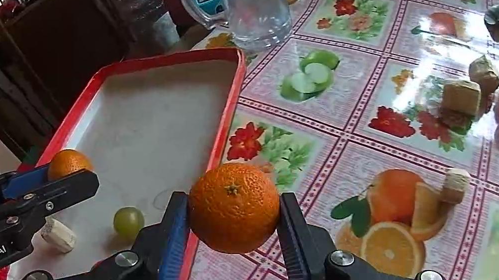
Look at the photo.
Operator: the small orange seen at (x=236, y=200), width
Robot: 33 millimetres
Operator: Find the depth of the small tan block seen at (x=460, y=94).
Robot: 209 millimetres
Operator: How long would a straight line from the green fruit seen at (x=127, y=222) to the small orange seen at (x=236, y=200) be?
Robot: 146 millimetres
